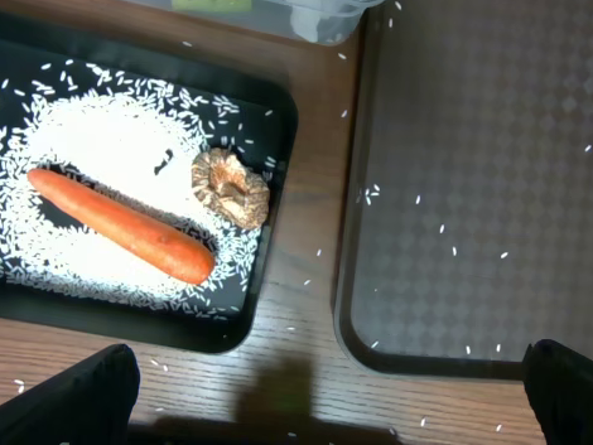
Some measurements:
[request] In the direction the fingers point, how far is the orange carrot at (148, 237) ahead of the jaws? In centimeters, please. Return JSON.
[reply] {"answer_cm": 17.0}
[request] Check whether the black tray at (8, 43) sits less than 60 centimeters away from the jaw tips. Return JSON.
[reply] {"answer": true}
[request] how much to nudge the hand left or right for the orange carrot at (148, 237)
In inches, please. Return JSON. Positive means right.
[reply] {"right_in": -4.9}
